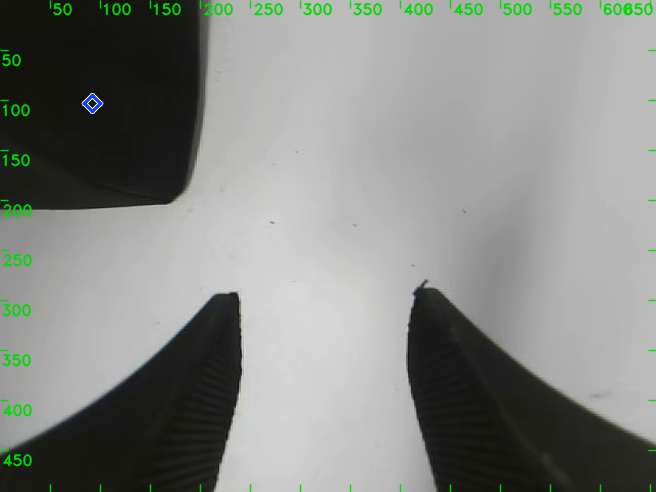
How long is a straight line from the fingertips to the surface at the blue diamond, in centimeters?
roughly 17.8 centimeters
